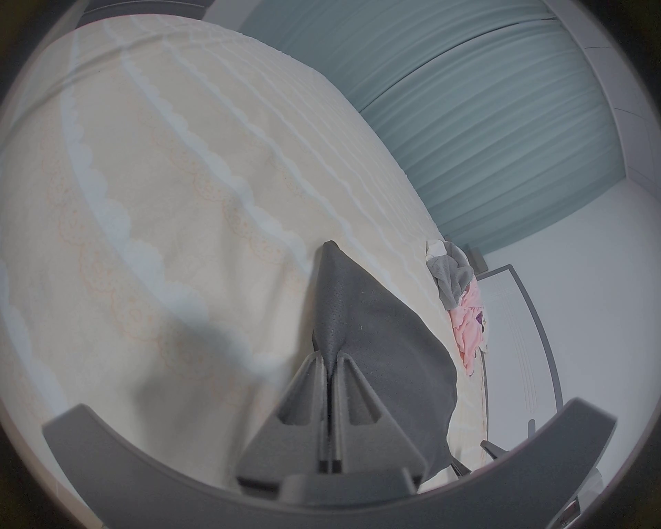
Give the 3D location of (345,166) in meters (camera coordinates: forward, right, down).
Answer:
(0.269, 0.024, -0.160)

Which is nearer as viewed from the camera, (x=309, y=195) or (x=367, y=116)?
(x=309, y=195)

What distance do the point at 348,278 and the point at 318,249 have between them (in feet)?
0.112

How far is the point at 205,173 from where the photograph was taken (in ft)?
0.316

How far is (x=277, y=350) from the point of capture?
93 millimetres

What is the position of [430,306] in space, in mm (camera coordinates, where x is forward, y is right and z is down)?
(325, 201, 82)

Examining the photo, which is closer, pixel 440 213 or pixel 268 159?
pixel 268 159

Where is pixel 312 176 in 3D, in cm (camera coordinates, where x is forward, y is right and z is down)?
(18.5, -2.0, -9.9)

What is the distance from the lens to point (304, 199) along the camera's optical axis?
16.1 centimetres

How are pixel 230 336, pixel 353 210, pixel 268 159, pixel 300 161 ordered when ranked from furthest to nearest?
pixel 353 210 → pixel 300 161 → pixel 268 159 → pixel 230 336

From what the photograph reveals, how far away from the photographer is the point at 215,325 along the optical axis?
0.075m

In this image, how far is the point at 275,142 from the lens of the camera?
16.2 cm

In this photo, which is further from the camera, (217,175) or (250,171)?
(250,171)

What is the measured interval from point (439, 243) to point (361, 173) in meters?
0.334

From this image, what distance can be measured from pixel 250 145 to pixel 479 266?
1.821 metres

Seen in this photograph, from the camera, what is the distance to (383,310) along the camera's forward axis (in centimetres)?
17.0

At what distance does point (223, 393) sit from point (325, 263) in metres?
0.107

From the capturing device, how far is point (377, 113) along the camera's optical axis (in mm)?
1079

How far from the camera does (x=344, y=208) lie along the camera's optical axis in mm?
209

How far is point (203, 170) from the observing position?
0.314 feet

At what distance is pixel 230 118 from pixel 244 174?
0.253 ft

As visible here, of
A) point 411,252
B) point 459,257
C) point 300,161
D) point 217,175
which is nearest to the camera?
point 217,175

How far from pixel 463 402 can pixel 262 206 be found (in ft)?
2.041
